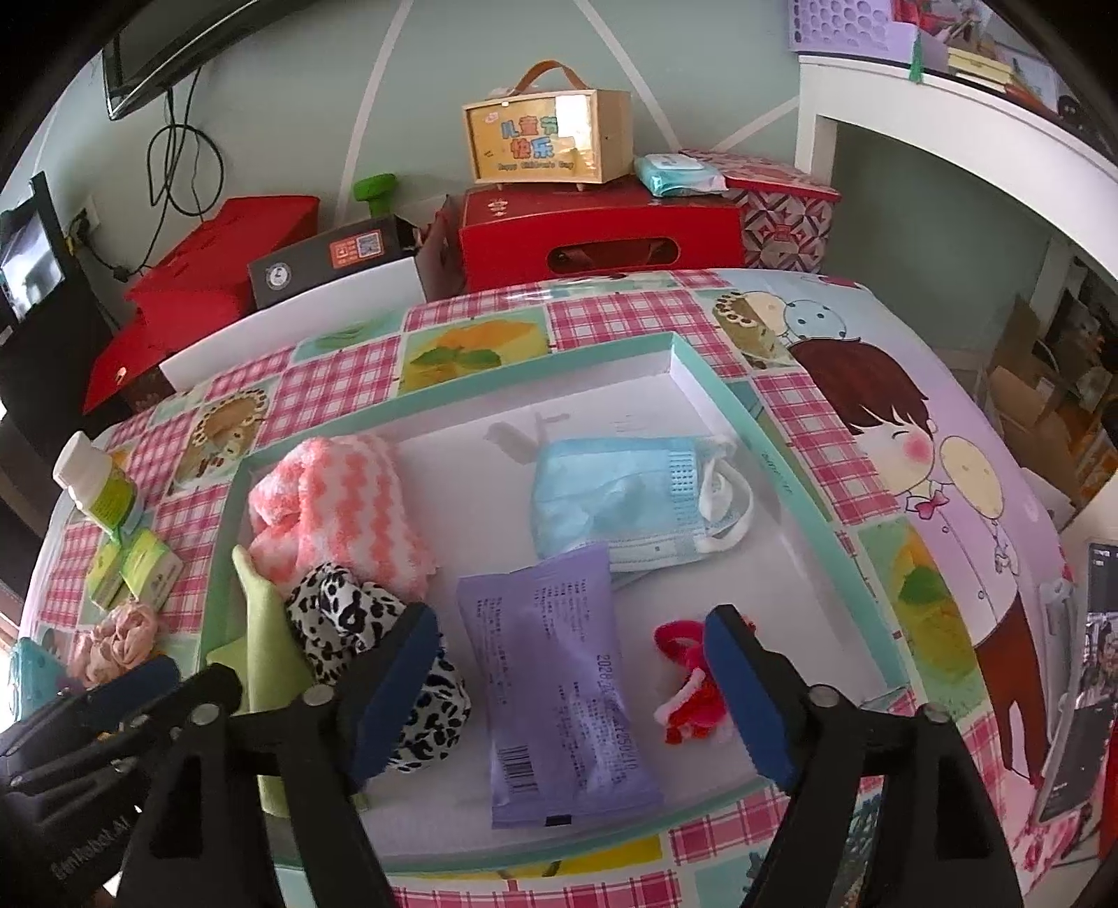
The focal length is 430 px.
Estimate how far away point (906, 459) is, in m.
0.203
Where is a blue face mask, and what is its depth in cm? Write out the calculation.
Location: (614, 501)
Opposite edges: (531, 506), (753, 503)
Apparent span = √((753 − 531)² + (506 − 503)²) = 222 px
Real span ≈ 10.0 cm
Depth = focal length × real span / apparent span = 430 × 10.0 / 222 = 19.4 cm
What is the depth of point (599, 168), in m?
0.404
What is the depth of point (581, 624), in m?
0.151
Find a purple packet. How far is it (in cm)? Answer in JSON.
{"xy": [551, 683], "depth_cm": 14.2}
